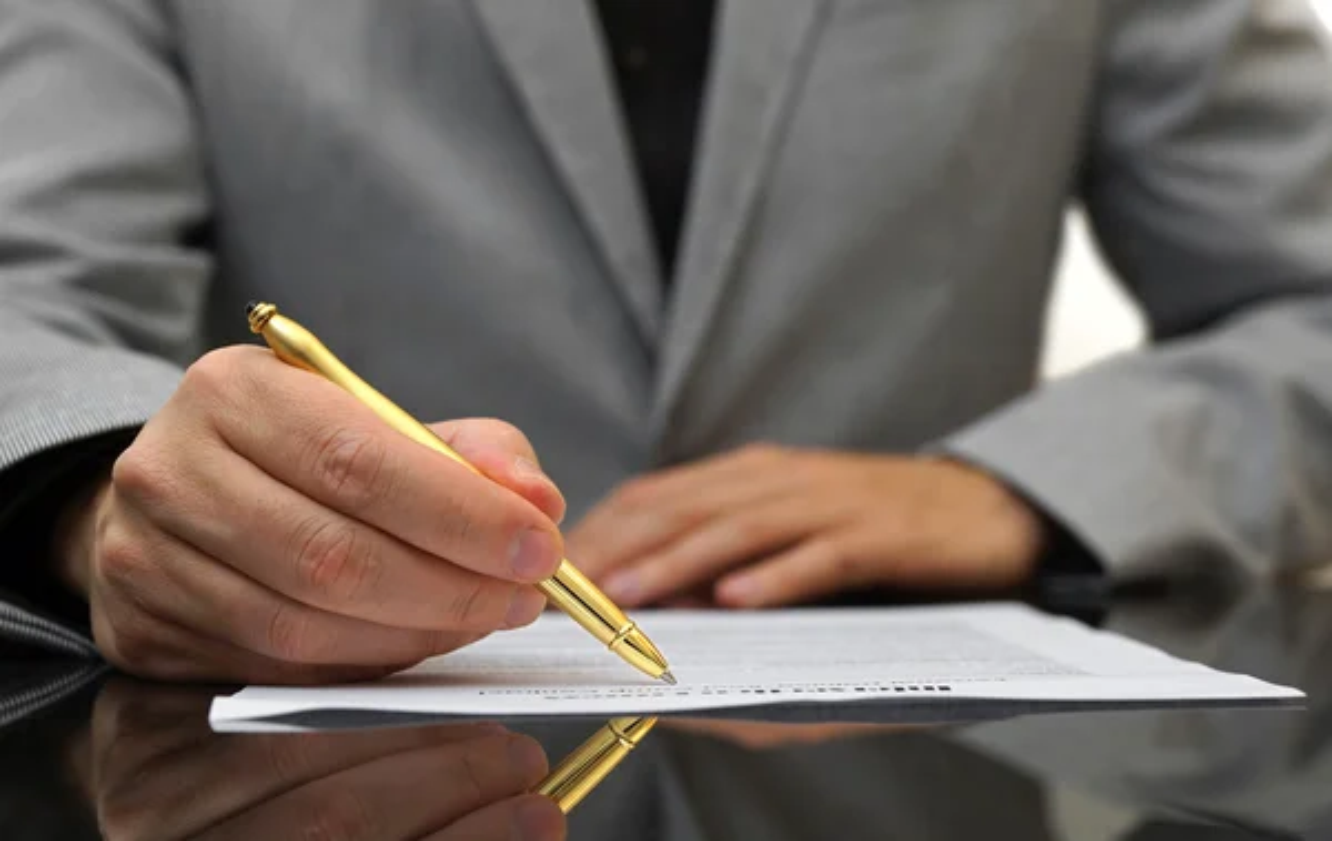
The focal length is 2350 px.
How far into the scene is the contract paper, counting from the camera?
55.7 centimeters

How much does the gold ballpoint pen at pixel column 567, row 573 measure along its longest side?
12.5 centimeters

